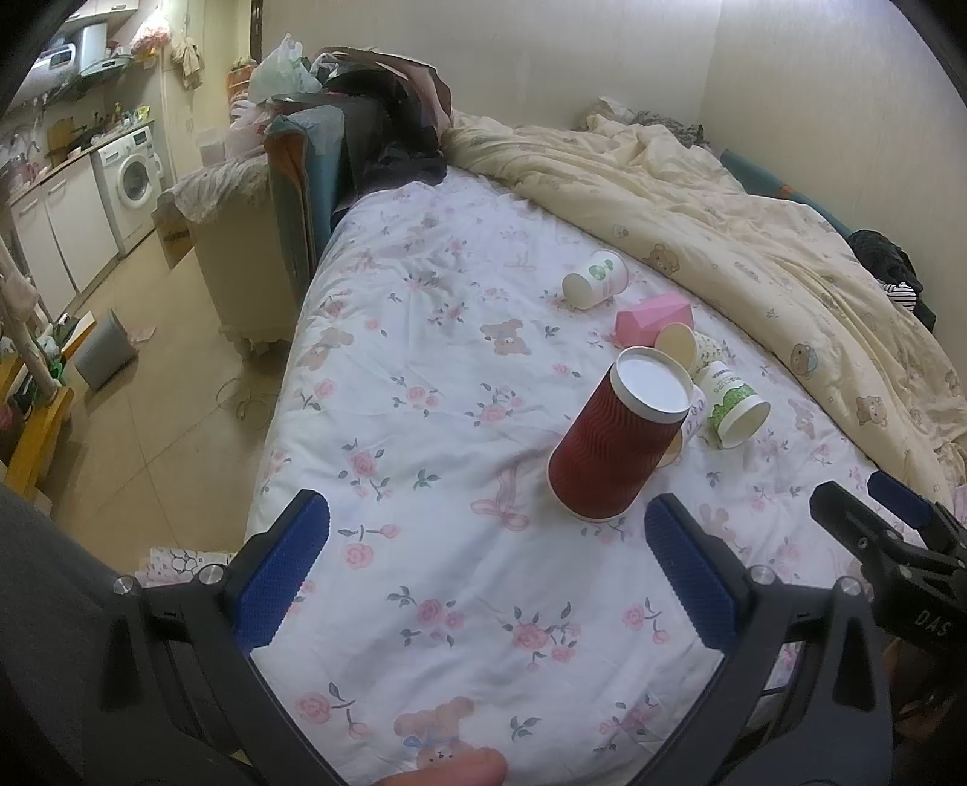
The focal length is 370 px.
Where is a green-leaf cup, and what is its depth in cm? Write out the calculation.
Position in the image: (596, 279)
Edges: (584, 262), (605, 301)
Span in pixels = sqrt((605 - 584)^2 + (301 - 262)^2) = 44 px
Actual span ≈ 5.7 cm
Depth = focal length * actual span / span in pixels = 370 * 5.7 / 44 = 47.9 cm
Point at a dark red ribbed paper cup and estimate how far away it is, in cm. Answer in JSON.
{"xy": [616, 447], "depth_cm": 22.8}
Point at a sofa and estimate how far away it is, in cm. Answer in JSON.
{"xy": [301, 181], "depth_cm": 40.9}
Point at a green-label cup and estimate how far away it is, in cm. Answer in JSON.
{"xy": [734, 401], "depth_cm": 32.1}
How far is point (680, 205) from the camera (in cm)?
71.7
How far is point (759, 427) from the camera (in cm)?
34.0
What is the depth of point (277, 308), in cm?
81.2
